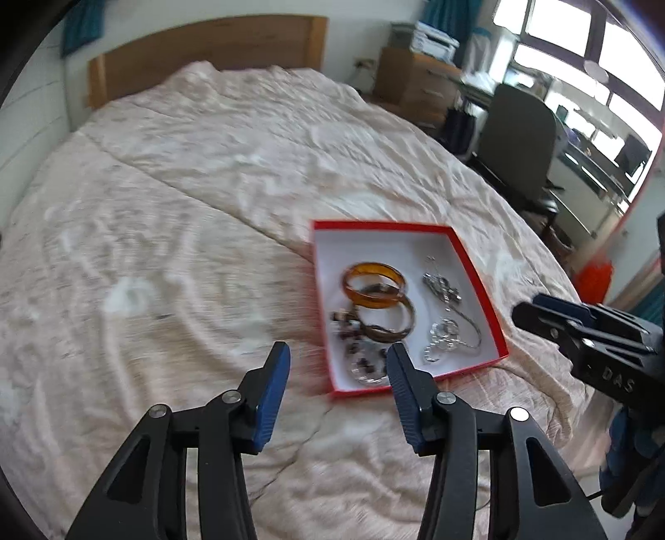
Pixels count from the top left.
Question: Please compute the straight-line distance between the spot at pixel x=454, y=213 and the spot at pixel x=532, y=158. Measure in cm.
Answer: 77.3

Question: Depth reading at the spot at pixel x=373, y=160? Measure in cm.
Answer: 51.0

Question: which is deeper the spot at pixel x=135, y=220 or the spot at pixel x=532, y=158
Answer: spot at pixel x=532, y=158

